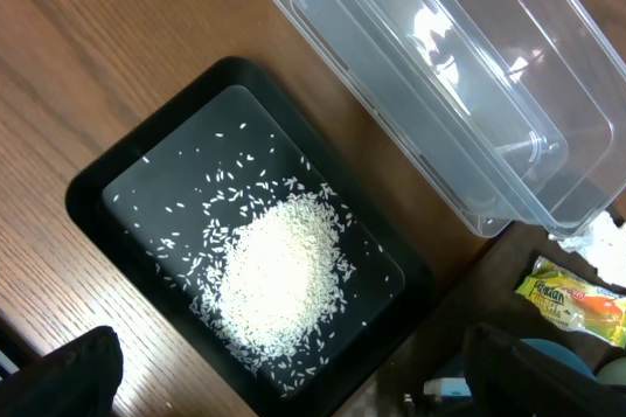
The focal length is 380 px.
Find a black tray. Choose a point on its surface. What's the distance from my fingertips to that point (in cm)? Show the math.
Where the fingertips would meet: at (285, 345), depth ≈ 9.5 cm
Black tray: at (147, 175), depth ≈ 32.6 cm
Ahead = object depth - fingertip depth = 32.6 - 9.5 = 23.1 cm
Right of the fingertips ≈ -12.1 cm
Down from the fingertips ≈ -6.4 cm
Total distance = √(ahead² + right² + down²) = √(23.1² + (-12.1)² + (-6.4)²) = 26.9 cm
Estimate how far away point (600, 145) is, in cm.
32.6
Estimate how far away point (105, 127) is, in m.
0.32
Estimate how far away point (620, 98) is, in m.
0.30
